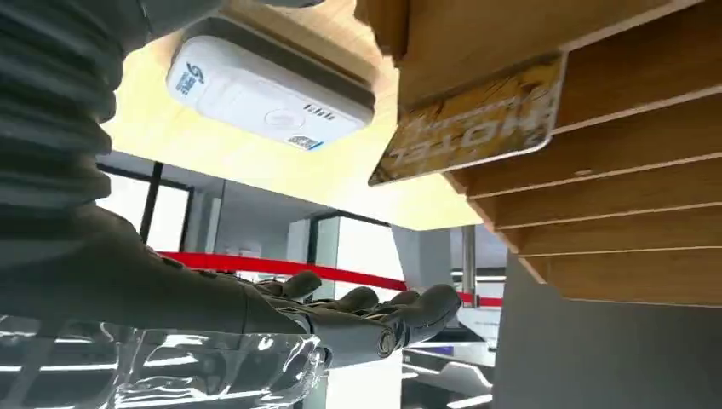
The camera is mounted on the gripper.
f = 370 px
> Do you have the card in sight?
yes
> distance from camera to the spot at [419, 20]?
0.137 m
> Can the camera see the white sensor right now?
yes
> Which is the more distant of the spot at [654, 173] and the spot at [214, 193]?
the spot at [214, 193]
